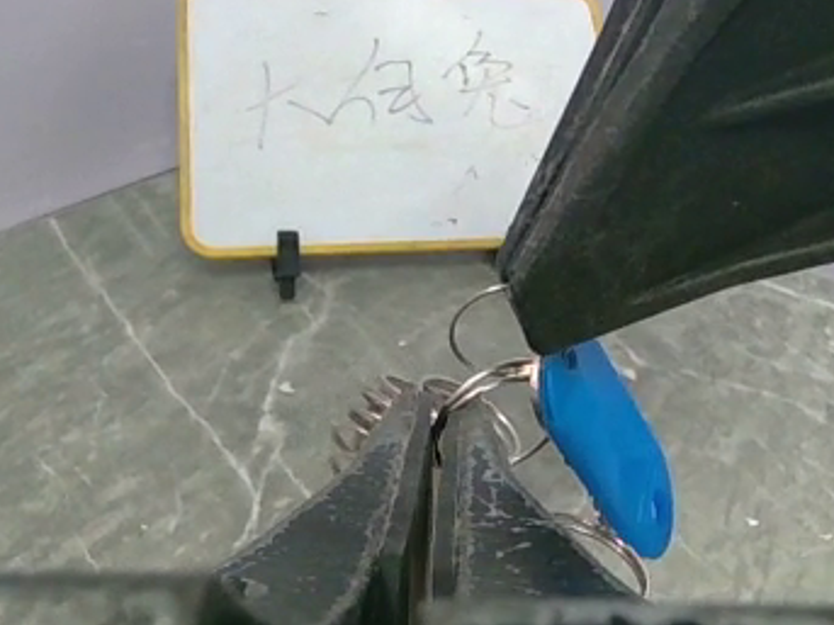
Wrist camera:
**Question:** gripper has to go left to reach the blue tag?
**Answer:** No.

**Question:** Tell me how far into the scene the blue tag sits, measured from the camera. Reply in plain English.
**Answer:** Maybe 142 millimetres.

